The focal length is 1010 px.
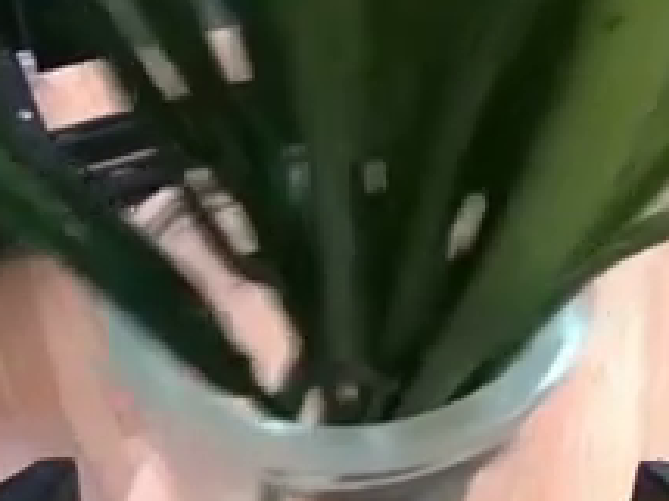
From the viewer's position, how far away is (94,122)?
2.042 ft

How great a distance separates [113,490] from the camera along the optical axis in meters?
0.43

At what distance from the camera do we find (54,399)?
0.47 meters

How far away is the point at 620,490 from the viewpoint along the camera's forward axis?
240mm

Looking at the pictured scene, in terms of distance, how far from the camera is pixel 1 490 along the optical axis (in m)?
0.09

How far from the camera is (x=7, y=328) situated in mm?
511

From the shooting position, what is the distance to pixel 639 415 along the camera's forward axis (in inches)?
10.20

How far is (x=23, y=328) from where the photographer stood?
0.51 metres
